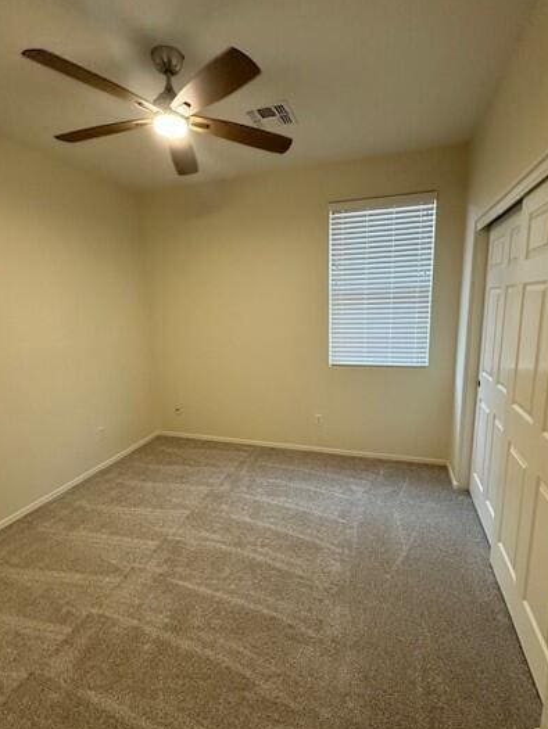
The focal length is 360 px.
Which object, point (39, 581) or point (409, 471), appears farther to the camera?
point (409, 471)

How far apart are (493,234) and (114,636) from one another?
3161 mm

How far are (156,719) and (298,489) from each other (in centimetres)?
181

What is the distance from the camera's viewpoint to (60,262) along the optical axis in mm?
3022

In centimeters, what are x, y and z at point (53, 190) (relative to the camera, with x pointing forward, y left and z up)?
(294, 178, 140)

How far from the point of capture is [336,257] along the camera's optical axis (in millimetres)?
3383

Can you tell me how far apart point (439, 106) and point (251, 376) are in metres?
2.66

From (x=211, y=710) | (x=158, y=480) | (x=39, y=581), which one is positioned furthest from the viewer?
(x=158, y=480)

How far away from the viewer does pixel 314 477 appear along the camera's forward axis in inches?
126

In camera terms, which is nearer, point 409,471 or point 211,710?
point 211,710

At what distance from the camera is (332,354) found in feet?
11.6

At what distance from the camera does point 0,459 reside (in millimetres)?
2600

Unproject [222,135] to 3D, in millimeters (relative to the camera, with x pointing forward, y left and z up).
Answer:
(1929, 271, 1207)

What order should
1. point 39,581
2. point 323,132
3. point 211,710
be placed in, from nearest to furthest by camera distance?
point 211,710, point 39,581, point 323,132

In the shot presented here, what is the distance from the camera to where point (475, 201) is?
104 inches

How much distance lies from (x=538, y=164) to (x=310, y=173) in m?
2.18

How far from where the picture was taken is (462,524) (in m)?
2.48

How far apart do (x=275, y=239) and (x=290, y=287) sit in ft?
1.59

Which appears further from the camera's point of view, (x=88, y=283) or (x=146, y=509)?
(x=88, y=283)

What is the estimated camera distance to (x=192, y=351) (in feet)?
13.3

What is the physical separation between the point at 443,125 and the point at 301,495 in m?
2.93

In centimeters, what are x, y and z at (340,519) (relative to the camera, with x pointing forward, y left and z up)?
(259, -48, -111)

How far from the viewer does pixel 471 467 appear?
2846 mm
